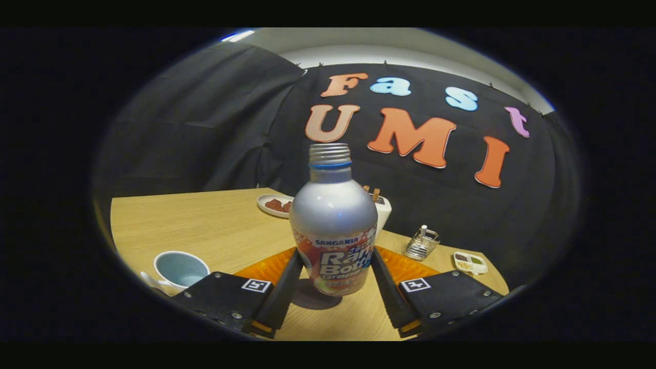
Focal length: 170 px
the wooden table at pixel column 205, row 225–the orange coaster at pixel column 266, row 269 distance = 33.7 cm.
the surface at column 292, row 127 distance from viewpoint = 93.4 cm.
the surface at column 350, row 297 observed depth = 24.2 cm.
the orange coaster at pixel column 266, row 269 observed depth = 10.0 cm.
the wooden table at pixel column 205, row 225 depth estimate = 31.1 cm.
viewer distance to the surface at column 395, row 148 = 70.0 cm.
